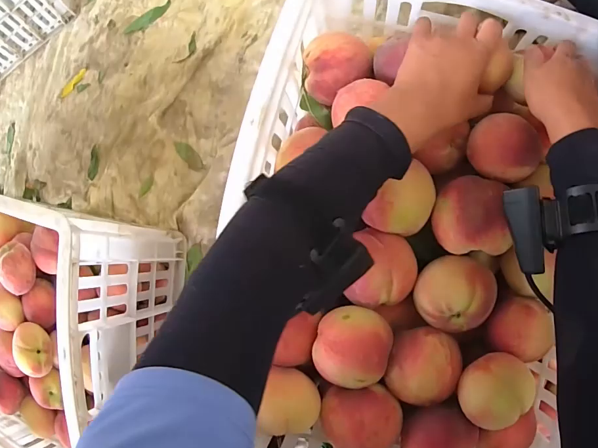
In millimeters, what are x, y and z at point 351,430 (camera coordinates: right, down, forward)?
(37, 191, 337)

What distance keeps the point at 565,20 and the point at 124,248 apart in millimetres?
567

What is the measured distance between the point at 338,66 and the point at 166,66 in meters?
0.453

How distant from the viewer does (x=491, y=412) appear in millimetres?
300

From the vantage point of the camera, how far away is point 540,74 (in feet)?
0.958

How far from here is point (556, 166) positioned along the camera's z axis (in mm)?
263

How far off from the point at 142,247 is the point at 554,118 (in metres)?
0.513

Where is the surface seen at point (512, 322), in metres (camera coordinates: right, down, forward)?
(0.197, 0.098, 0.337)

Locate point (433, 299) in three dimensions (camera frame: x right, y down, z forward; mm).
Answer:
(117, 69, 341)

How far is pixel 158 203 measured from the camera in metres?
0.663

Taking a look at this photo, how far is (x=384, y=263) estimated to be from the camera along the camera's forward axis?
0.354 meters

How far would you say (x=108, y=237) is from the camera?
0.448m

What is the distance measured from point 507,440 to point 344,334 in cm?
20.3

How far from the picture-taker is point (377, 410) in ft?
1.119

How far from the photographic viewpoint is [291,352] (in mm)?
362

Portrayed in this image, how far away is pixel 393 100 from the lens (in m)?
0.319

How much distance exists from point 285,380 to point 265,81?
26.4 centimetres
